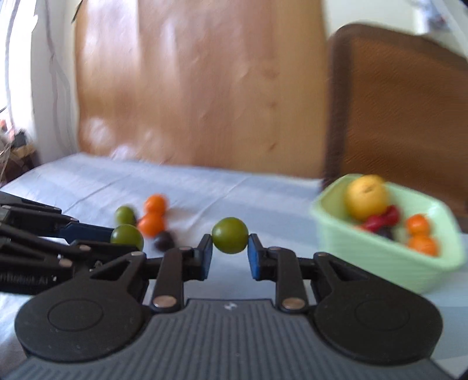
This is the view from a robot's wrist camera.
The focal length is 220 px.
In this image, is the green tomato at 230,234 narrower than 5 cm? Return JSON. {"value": true}
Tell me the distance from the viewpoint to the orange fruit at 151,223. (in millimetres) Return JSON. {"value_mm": 234}
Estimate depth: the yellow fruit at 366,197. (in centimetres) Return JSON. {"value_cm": 23.6}
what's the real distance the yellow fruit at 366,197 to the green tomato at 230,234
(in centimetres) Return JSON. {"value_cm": 20.0}
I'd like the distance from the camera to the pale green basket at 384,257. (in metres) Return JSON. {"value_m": 0.148}
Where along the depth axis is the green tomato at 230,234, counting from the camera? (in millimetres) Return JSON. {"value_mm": 137}
